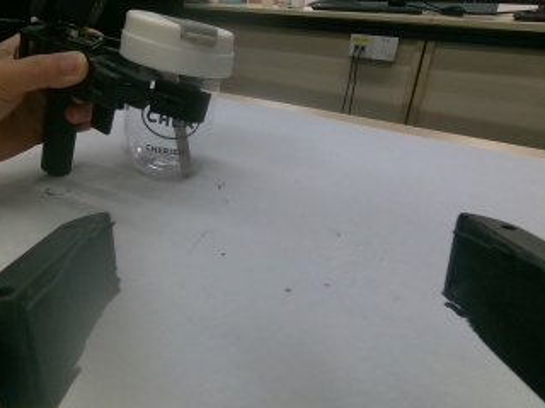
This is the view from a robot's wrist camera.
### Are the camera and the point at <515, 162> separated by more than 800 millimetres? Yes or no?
no

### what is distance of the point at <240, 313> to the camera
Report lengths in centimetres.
18 centimetres

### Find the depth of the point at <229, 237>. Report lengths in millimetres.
238 millimetres

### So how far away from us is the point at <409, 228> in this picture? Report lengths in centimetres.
26 centimetres

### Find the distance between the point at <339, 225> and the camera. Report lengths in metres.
0.26 metres

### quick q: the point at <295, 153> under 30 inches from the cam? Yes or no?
yes

